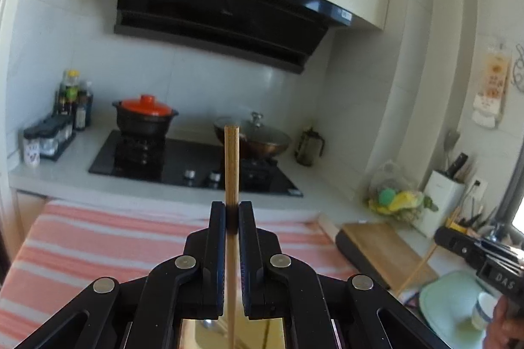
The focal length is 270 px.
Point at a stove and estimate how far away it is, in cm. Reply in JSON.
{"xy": [158, 161], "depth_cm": 93.6}
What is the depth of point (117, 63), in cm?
108.4
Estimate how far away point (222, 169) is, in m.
1.011
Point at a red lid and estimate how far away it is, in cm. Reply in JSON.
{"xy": [146, 104], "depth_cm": 89.8}
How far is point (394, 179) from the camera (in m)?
0.905
